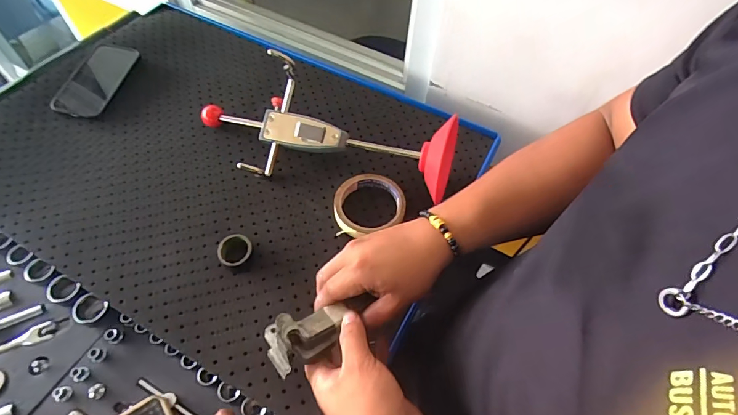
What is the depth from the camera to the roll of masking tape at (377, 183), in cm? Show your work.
Edge pixels: (332, 205), (406, 205)
Physical size parallel to the image plane ≈ 9.7 cm
Size in the image = 406 − 332 = 74 px
Focal length ≈ 400 px
Distance from the camera = focal length × physical size ÷ size in the image = 400 × 9.7 ÷ 74 = 52.4 cm
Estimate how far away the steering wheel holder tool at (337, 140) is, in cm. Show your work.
Edge pixels: (202, 107), (444, 196)
Physical size parallel to the image plane ≈ 33.6 cm
Size in the image = √((444 − 202)² + (196 − 107)²) = 258 px
Distance from the camera = focal length × physical size ÷ size in the image = 400 × 33.6 ÷ 258 = 52.1 cm
